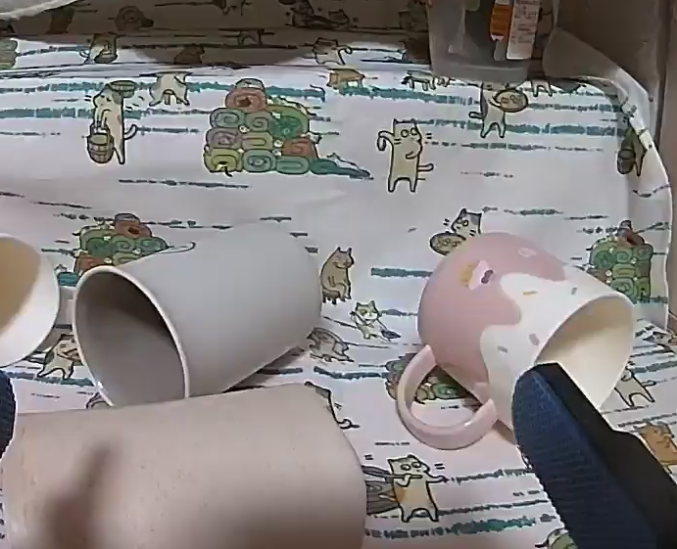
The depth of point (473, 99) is 393mm.
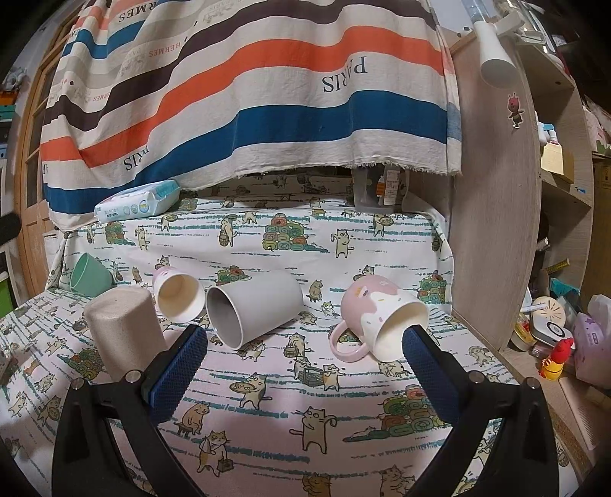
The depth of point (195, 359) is 92mm.
